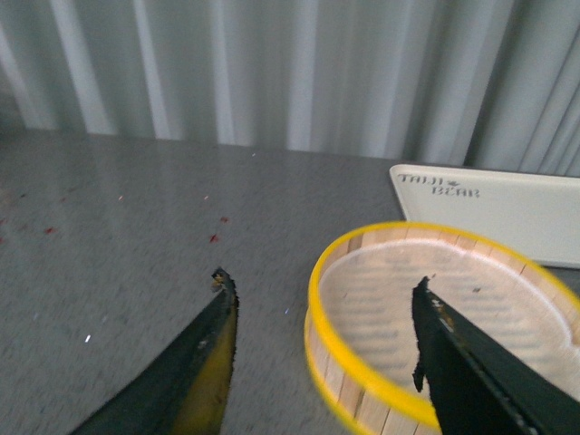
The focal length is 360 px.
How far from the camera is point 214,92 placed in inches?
26.86

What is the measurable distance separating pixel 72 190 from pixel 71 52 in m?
0.273

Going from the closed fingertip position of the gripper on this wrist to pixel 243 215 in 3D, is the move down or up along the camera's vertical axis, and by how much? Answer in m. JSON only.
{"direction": "up", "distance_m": 0.032}

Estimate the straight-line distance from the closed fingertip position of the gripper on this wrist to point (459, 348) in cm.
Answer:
3.8

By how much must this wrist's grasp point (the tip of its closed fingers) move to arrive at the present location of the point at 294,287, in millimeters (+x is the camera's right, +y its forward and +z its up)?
(-3, 294, -49)

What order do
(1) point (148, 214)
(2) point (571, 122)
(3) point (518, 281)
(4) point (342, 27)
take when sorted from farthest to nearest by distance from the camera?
(2) point (571, 122) > (4) point (342, 27) > (1) point (148, 214) > (3) point (518, 281)

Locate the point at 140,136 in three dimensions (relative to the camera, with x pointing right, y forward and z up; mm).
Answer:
(-306, 740, 178)

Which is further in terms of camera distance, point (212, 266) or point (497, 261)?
point (212, 266)

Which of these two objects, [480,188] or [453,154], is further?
[453,154]

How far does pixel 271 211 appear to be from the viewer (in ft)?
1.756

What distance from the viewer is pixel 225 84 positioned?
67.1 cm

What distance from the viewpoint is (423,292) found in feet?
0.306

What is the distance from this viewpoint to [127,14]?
61.7 cm

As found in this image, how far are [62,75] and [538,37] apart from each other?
0.846m

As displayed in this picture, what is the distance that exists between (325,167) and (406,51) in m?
0.240

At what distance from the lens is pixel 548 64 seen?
1.912ft

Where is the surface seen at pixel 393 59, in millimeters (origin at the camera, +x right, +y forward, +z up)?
(179, 620, 282)

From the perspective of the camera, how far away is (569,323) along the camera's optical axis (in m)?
0.292

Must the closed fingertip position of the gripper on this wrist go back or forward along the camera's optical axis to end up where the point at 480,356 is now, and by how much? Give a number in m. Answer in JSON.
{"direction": "back", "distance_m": 0.031}

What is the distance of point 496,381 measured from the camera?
0.214 ft

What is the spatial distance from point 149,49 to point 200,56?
0.090 metres

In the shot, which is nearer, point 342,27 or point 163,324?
point 163,324

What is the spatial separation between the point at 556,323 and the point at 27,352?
45.0 cm

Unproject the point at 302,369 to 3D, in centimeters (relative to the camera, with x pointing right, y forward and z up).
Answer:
(1.0, 30.2, -12.3)

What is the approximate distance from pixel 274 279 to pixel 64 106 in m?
0.621

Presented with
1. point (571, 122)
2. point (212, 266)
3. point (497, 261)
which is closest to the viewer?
point (497, 261)

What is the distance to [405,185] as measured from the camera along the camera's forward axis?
619 millimetres
